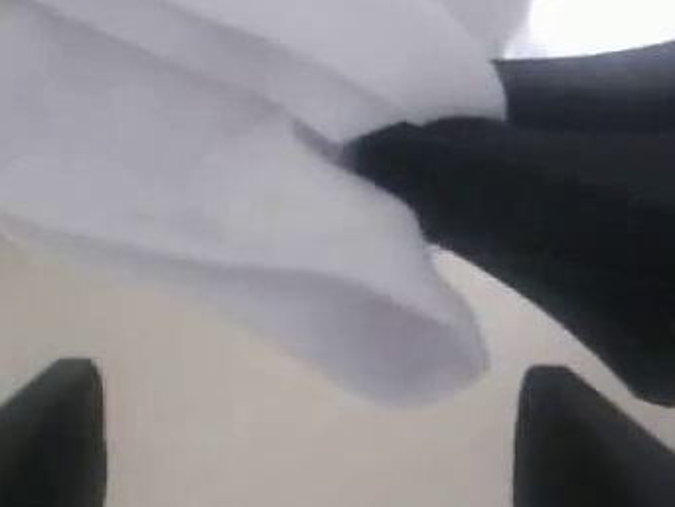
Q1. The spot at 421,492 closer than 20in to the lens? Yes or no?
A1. Yes

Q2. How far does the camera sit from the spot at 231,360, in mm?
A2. Roughly 280mm

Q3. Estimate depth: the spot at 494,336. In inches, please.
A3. Roughly 14.8in

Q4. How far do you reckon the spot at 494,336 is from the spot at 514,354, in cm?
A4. Roughly 1.7cm

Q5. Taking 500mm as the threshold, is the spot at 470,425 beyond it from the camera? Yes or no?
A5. No

